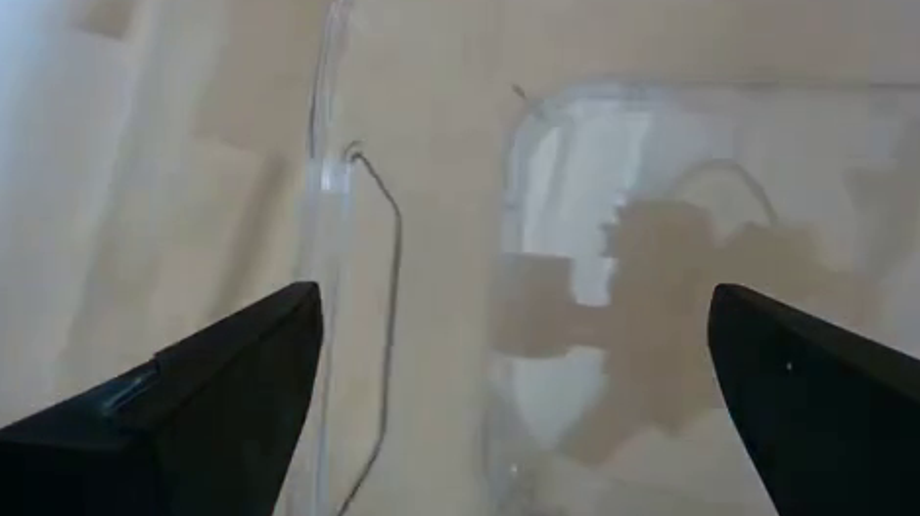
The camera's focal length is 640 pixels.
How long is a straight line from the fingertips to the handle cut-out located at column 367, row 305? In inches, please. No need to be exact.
5 inches

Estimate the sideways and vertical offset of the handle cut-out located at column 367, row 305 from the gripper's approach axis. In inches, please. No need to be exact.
1 inch to the left / 2 inches down

